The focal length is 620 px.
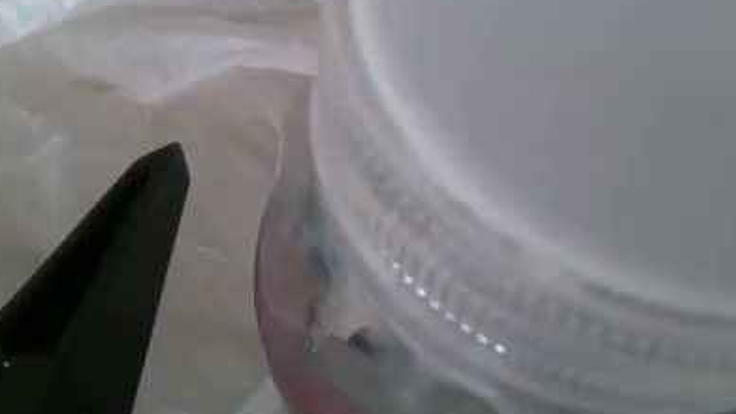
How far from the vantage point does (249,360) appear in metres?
0.21

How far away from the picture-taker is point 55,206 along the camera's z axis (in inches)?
8.86

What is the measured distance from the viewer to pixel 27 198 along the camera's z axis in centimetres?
22.6

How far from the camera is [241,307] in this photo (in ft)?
0.71
